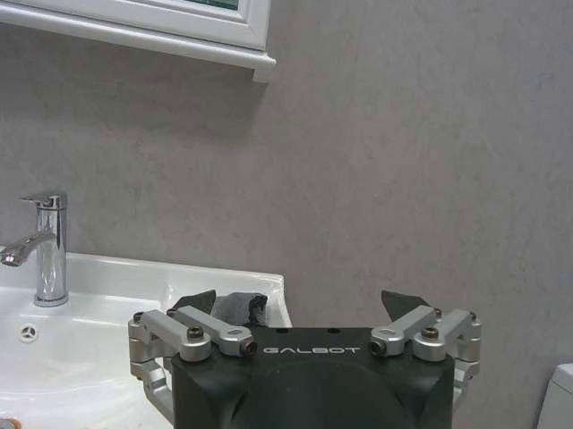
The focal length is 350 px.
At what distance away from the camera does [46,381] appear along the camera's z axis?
0.52 m

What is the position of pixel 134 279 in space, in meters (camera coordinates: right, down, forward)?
(-0.270, 0.115, 0.641)

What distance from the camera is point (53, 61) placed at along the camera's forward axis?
0.59 m

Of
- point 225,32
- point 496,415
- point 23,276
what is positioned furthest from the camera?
point 496,415

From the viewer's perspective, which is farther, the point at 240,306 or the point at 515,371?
the point at 515,371

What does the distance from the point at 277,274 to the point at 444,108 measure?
472 mm

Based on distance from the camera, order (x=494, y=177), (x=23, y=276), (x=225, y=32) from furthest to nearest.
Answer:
(x=494, y=177) > (x=23, y=276) > (x=225, y=32)

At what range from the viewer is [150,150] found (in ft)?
2.09

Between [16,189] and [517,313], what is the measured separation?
105.6 centimetres

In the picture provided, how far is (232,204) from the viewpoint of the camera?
671 millimetres

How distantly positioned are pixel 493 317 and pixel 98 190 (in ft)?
2.86

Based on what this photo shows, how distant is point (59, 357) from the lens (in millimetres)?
535

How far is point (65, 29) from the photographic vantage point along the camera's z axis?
49.5cm

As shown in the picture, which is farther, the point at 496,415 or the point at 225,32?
the point at 496,415

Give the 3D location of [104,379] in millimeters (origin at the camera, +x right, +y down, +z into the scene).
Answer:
(-272, 251, 532)

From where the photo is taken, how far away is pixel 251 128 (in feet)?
2.14

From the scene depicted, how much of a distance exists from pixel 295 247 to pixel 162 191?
0.28 metres

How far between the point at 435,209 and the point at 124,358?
64.4 centimetres

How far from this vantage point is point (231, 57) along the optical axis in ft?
1.73

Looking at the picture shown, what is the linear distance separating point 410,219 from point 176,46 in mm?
538

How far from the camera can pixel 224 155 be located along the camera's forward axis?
2.146 ft

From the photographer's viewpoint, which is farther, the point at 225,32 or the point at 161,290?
the point at 161,290

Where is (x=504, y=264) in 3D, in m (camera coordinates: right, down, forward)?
(0.492, 0.104, 0.756)
